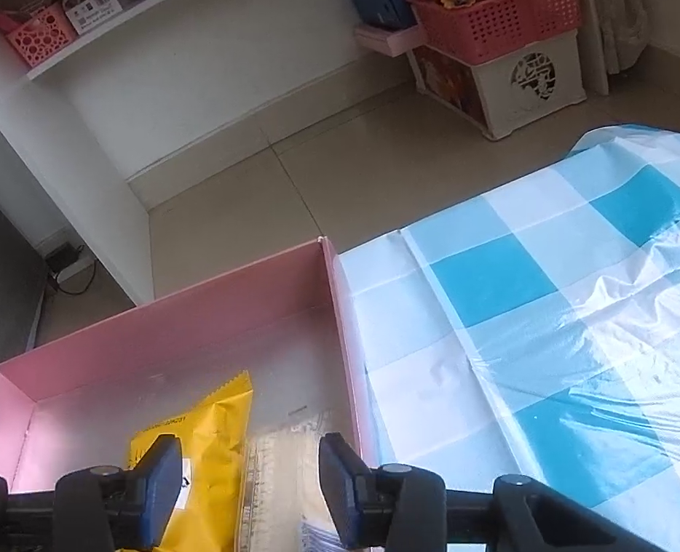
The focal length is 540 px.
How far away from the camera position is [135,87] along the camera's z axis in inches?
41.67

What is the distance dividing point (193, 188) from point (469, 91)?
653mm

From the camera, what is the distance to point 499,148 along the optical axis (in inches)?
37.27

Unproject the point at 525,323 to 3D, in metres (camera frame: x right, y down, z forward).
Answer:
(0.094, 0.022, 0.263)

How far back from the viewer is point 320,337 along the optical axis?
296 millimetres

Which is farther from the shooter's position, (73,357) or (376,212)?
(376,212)

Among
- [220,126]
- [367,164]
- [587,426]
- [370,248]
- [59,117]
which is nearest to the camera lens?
[587,426]

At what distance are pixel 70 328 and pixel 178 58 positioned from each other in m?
0.611

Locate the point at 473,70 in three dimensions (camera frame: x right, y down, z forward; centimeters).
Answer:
(24.3, -35.8, 88.5)

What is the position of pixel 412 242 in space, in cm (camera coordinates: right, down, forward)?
(4.5, -2.1, 33.5)

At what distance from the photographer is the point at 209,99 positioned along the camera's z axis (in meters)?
1.133

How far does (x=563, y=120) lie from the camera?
0.942 metres

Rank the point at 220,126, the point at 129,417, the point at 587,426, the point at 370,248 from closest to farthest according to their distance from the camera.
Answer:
the point at 587,426, the point at 129,417, the point at 370,248, the point at 220,126

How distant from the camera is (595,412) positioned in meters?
0.214

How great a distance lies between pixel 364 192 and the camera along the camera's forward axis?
3.226 feet

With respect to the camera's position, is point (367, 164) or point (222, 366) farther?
point (367, 164)

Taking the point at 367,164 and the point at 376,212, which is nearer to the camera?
the point at 376,212

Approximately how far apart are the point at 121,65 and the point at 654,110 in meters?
1.064

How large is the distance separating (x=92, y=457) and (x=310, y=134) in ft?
3.356

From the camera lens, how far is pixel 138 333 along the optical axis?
31.4 centimetres

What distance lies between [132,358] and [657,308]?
12.11 inches

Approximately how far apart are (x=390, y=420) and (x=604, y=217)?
17.8 cm

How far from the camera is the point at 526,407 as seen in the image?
0.749 feet
